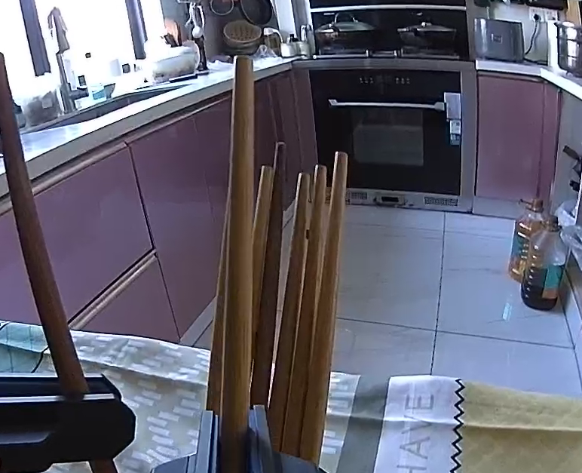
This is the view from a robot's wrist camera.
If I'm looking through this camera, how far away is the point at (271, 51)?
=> ~2.51 meters.
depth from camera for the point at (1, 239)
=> ~0.73 meters.
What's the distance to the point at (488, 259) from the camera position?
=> ~1.88 meters.
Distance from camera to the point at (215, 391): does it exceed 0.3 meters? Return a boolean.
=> False
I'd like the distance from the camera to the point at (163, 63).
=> ~1.93 meters.
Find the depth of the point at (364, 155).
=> ~2.35 meters.
